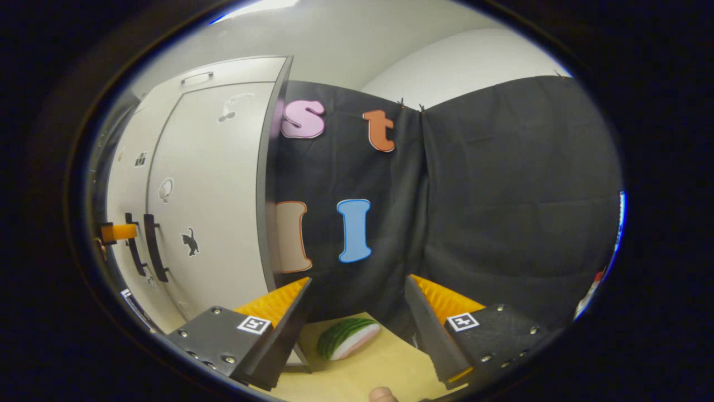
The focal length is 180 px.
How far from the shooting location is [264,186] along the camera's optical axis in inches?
10.81

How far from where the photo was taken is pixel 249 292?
0.249m

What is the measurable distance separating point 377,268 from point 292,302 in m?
0.810

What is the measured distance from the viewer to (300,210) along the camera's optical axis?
67.1 centimetres

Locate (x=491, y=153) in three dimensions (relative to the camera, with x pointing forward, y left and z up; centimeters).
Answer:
(62.7, -61.6, 27.0)

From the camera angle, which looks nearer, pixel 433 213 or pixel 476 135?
pixel 476 135

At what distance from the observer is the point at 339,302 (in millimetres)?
795

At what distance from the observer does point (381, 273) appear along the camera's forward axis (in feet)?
2.815

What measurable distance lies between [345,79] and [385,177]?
5.568ft

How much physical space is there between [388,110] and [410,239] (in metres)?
0.808

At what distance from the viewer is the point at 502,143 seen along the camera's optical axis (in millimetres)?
570

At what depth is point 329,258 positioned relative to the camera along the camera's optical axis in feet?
2.430

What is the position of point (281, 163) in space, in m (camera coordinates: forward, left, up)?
(0.630, 0.295, 0.182)

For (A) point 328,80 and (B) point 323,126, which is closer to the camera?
(B) point 323,126

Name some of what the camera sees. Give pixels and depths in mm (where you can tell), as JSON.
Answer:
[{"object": "toy watermelon slice", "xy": [348, 337], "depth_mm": 509}, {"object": "cabinet", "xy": [212, 183], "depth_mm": 233}, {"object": "yellow wooden table", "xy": [362, 373]}, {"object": "handles", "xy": [155, 248]}]

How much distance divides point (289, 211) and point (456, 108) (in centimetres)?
104.5

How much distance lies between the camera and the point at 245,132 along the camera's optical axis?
10.26 inches

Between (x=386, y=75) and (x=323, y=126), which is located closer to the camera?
(x=323, y=126)
